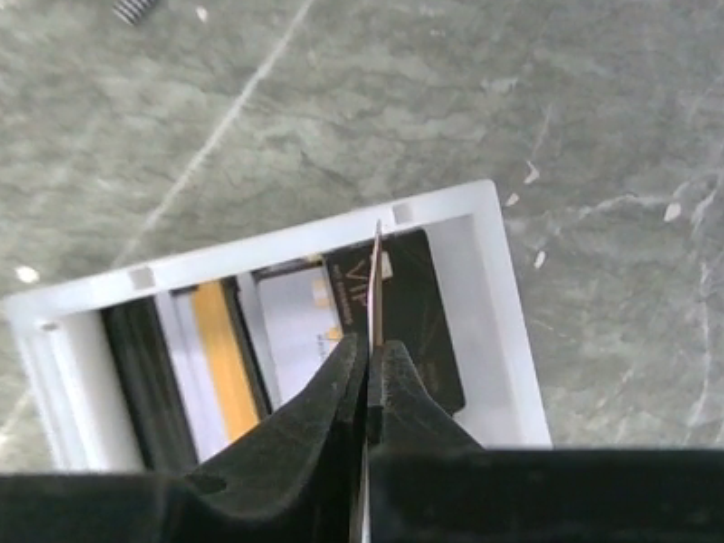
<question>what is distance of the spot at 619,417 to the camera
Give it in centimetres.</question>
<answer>35.2 centimetres</answer>
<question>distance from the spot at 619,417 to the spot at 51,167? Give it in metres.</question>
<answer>0.288 metres</answer>
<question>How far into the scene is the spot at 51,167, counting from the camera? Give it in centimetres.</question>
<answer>29.9 centimetres</answer>
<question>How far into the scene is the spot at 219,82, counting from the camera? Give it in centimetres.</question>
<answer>30.8 centimetres</answer>
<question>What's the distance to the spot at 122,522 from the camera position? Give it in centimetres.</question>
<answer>3.3 centimetres</answer>
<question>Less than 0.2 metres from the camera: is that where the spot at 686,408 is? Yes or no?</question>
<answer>no</answer>
